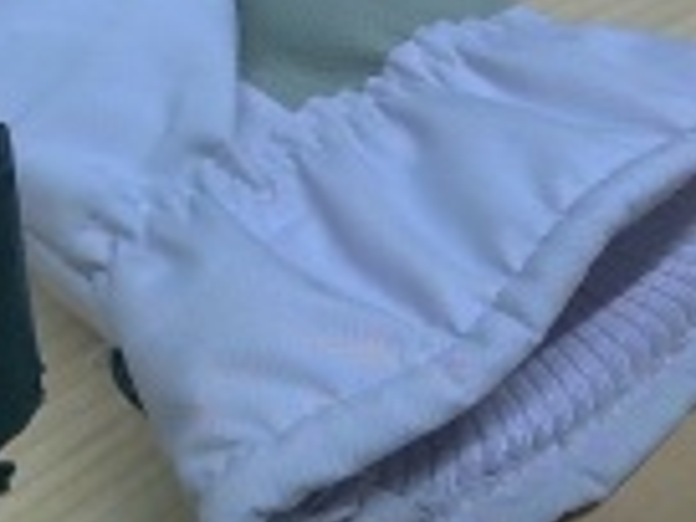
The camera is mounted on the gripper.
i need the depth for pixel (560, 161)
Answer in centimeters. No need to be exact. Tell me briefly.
In camera coordinates, pixel (560, 161) has a depth of 15 cm.
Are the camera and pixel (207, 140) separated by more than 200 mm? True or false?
false
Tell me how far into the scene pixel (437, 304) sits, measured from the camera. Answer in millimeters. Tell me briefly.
In this image, the depth of pixel (437, 304) is roughly 141 mm.
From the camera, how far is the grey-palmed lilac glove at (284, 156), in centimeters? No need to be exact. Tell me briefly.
In camera coordinates, the grey-palmed lilac glove at (284, 156) has a depth of 16 cm.
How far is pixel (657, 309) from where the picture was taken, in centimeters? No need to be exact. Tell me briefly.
In camera coordinates, pixel (657, 309) has a depth of 16 cm.
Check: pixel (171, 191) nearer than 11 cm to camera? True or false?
false
